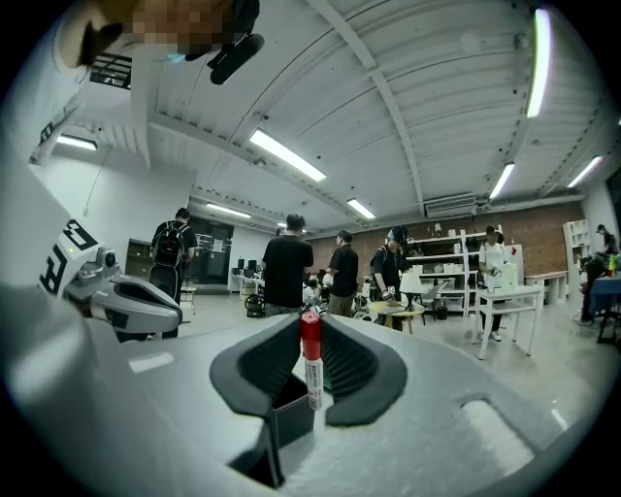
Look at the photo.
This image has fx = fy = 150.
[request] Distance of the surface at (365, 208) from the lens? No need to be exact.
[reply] around 298 centimeters
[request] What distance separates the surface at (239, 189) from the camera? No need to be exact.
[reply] around 313 centimeters
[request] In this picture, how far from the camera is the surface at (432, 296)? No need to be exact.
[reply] around 228 centimeters
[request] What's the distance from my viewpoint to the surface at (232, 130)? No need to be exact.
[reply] around 157 centimeters
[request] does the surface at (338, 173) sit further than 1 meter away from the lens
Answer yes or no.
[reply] yes
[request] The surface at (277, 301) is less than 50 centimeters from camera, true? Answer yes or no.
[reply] no
